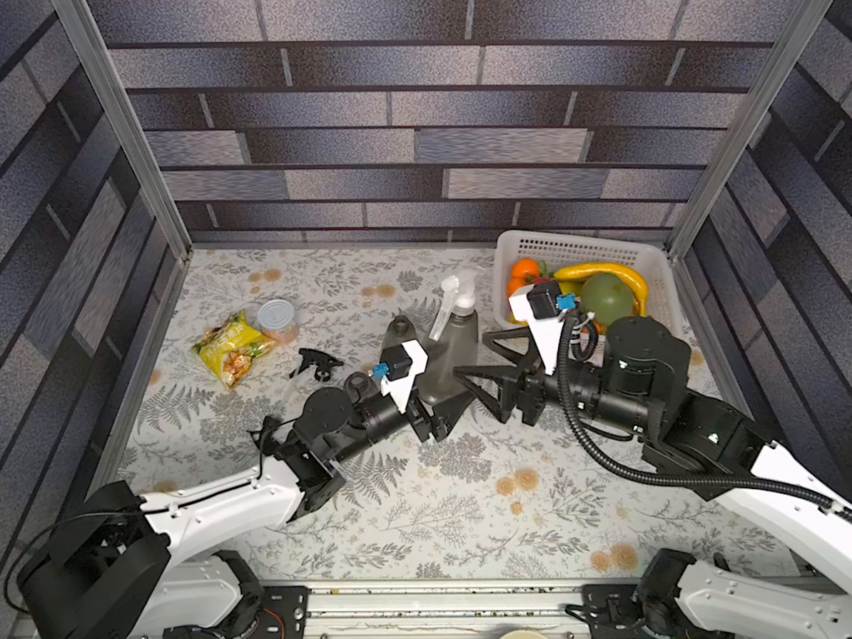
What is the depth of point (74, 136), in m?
0.879
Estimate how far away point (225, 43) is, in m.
0.909
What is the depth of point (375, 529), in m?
0.835
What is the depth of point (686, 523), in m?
0.841
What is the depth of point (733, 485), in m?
0.445
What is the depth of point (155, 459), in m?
0.907
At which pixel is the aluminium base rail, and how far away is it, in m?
(557, 610), 0.771 m
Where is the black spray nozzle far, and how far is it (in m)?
(309, 357), 1.023 m
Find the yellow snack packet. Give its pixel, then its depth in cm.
(230, 348), 100.6 cm
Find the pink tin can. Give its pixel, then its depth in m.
(275, 318), 1.029 m
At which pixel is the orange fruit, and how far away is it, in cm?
(521, 268), 112.8 cm
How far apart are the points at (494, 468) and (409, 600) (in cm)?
24.9
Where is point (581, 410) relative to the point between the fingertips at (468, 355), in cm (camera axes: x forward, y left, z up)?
-8.6, -10.7, -4.7
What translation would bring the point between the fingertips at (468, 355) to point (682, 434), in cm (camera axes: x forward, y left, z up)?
-14.7, -17.8, -5.5
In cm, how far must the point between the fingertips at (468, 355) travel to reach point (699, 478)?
26.2
